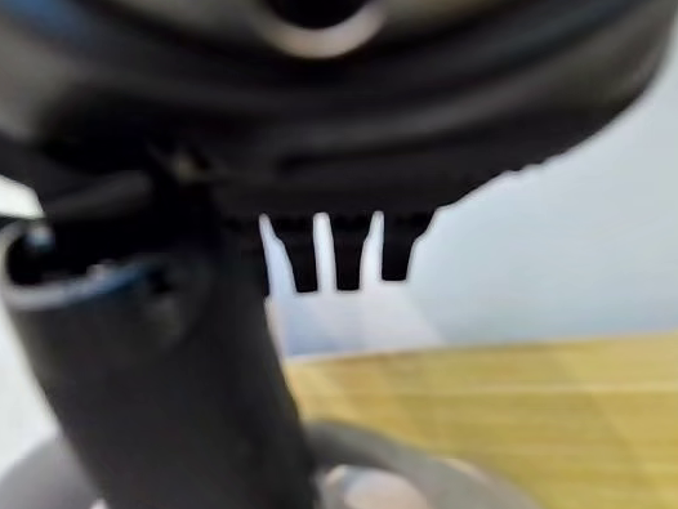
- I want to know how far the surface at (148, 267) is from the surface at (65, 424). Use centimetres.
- Estimated: 3.3 centimetres.
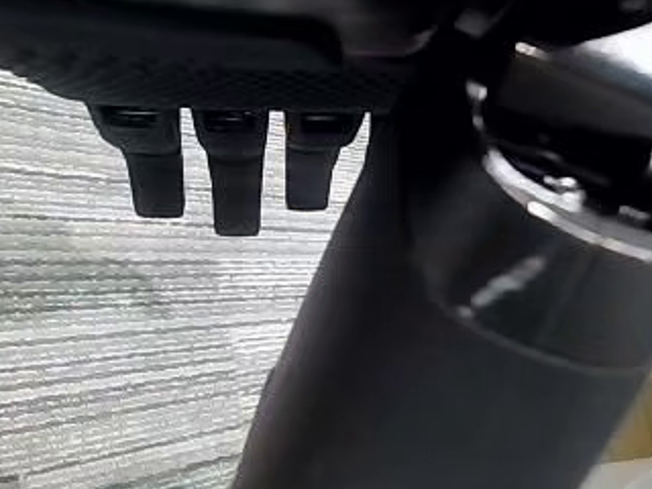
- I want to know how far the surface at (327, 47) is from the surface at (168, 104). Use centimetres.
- Estimated: 2.7 centimetres.
